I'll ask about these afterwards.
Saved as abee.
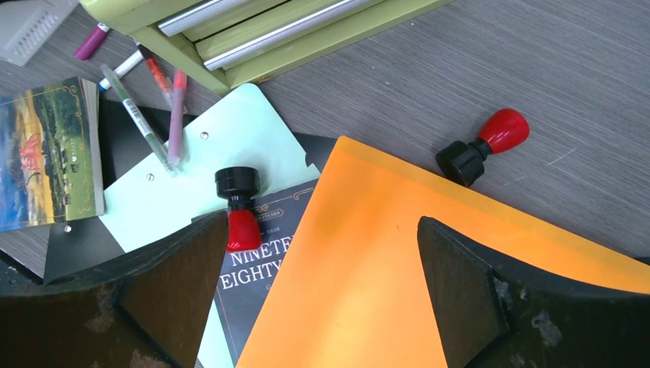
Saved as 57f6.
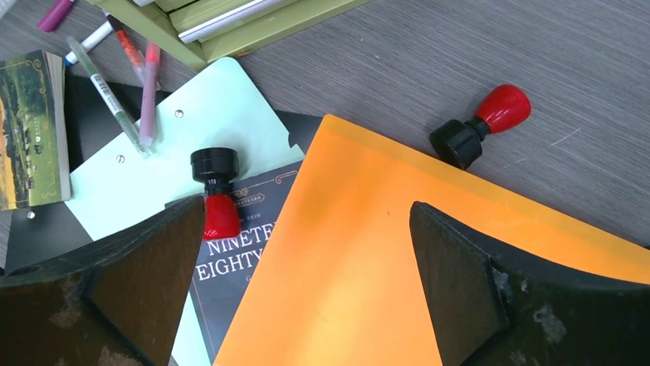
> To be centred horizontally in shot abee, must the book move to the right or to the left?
right
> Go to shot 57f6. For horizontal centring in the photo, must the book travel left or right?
right
